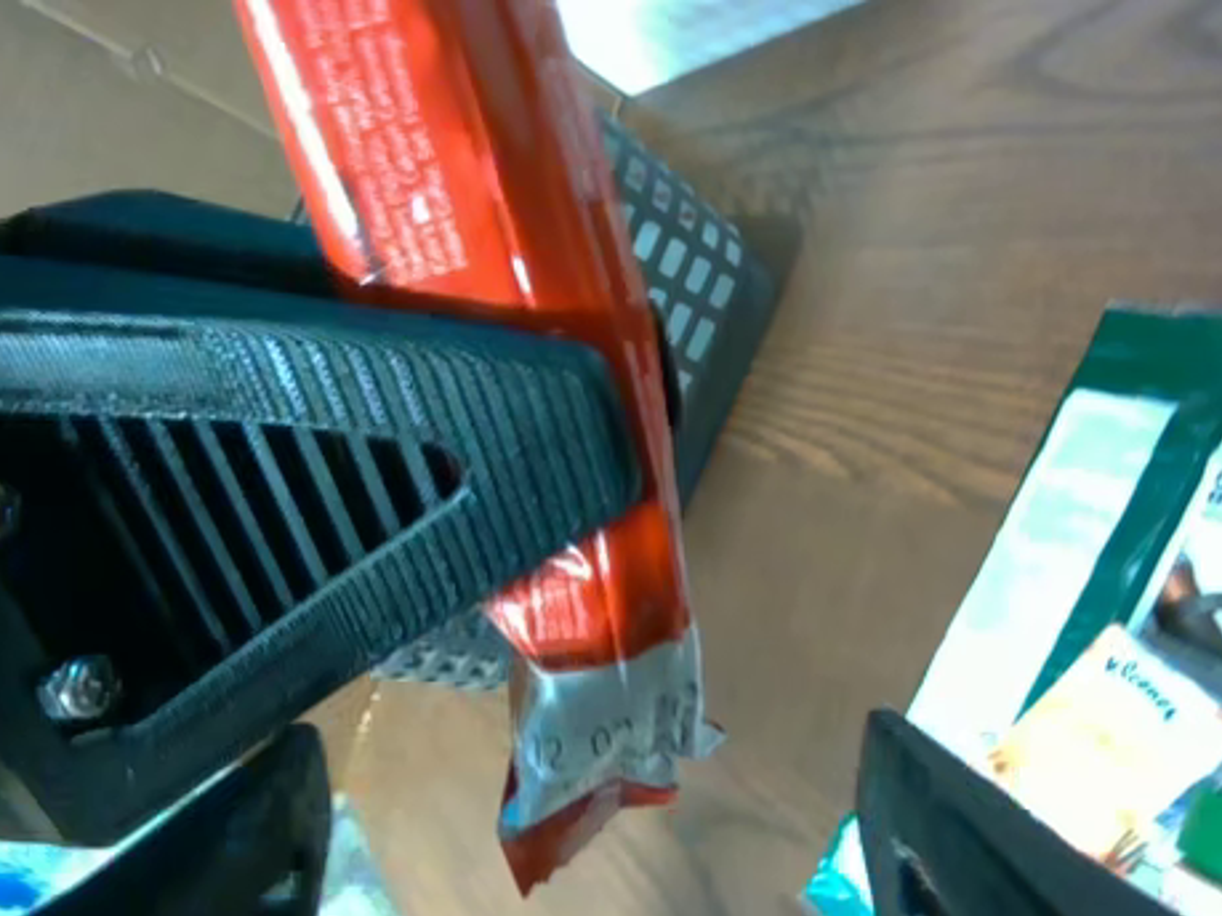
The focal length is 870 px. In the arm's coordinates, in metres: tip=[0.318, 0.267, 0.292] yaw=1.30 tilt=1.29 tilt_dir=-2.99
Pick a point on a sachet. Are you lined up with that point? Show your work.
Sachet: at (597, 722)
Going straight down, the gripper lands at: (573, 792)
Gap right in the picture ≈ 0.004 m
Gap up in the picture ≈ 0.006 m
Picture right, in the arm's axes = (cos(yaw), sin(yaw)) = (cos(1.30), sin(1.30)) = (0.267, 0.964)
Picture up, in the arm's axes = (-sin(yaw), cos(yaw)) = (-0.964, 0.267)
Move = gap right · picture right + gap up · picture up = 0.004 · (0.267, 0.964) + 0.006 · (-0.964, 0.267) = (-0.005, 0.005) m
Goal = tip + move = (0.318, 0.267) + (-0.005, 0.005) = (0.313, 0.272) m
Distance to move = √((-0.005)² + 0.005²) = 0.007 m
Lined up (within 0.02 m)? 0.007 < 0.02, so yes
